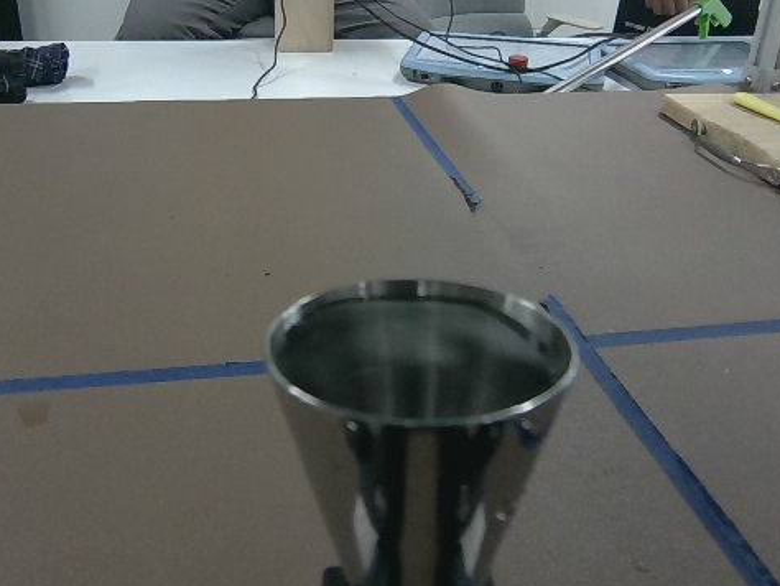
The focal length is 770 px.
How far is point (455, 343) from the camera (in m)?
0.152
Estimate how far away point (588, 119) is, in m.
0.681
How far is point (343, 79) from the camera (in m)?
1.153
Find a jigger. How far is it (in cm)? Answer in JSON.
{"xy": [423, 387], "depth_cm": 15.2}
